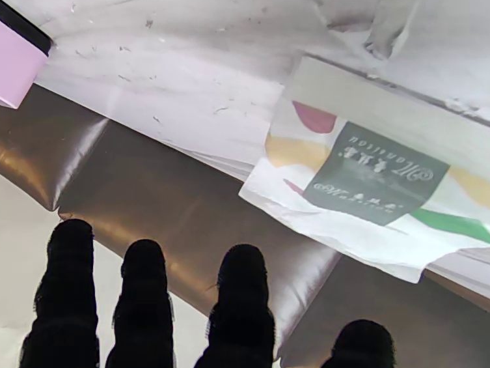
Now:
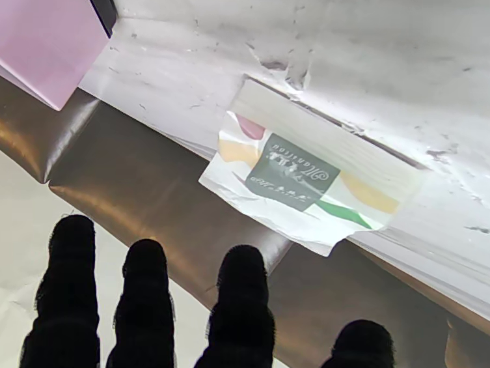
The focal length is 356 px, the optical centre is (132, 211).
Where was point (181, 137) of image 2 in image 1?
[201, 151]
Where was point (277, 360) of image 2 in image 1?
out of view
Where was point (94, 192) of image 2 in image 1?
[108, 218]
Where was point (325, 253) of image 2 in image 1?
[413, 279]
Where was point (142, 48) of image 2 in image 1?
[160, 40]
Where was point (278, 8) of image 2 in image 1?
out of view
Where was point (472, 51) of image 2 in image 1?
out of view
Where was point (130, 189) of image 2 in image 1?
[147, 212]
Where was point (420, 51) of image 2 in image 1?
out of view
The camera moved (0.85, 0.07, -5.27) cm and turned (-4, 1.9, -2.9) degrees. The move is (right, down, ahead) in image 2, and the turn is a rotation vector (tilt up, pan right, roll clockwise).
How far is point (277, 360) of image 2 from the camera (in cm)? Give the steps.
Same point in image 1: out of view, so can't triangulate
Estimated depth ~ 48.4 cm
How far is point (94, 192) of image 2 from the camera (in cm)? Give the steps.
Same point in image 1: (108, 218)
Lens distortion: small
Without the rotation = (108, 218) rotated by (4, -1.9, 2.9) degrees = (96, 192)
Parallax in x = 96 - 94 = 2 px, too small to triangulate
Estimated depth ~ 59.7 cm
